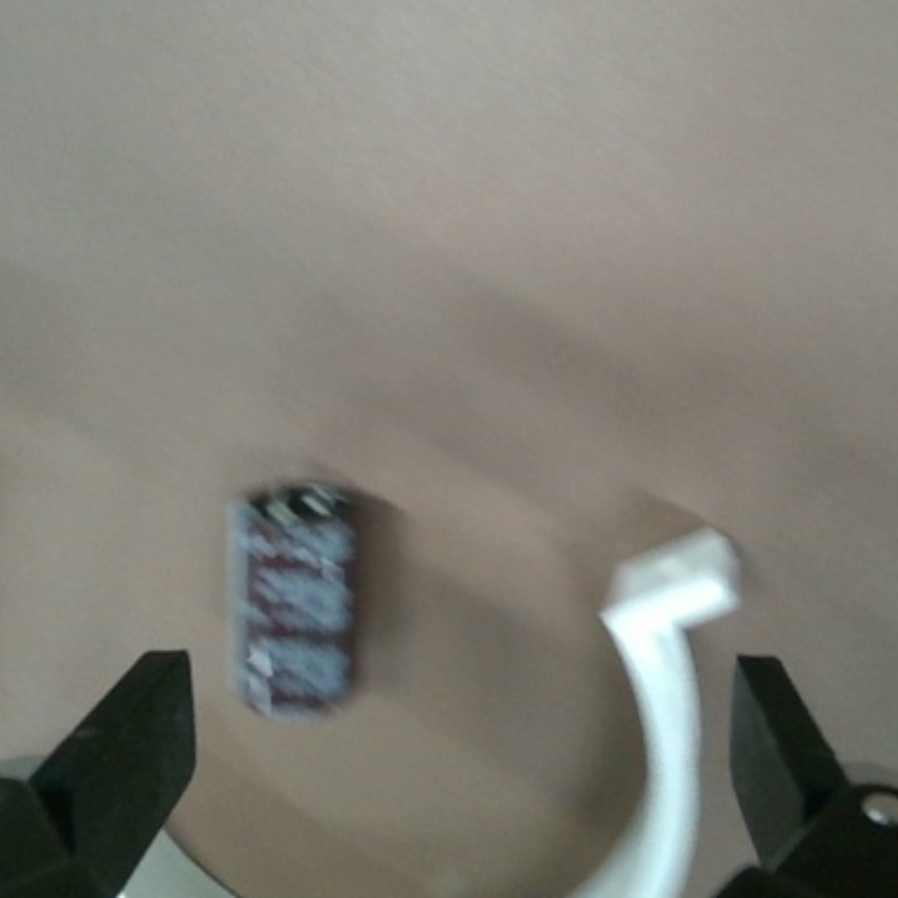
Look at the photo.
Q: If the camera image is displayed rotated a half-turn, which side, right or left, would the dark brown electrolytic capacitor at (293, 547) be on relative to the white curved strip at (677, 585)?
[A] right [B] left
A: A
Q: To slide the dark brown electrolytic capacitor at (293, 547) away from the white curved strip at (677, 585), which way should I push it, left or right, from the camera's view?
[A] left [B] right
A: A
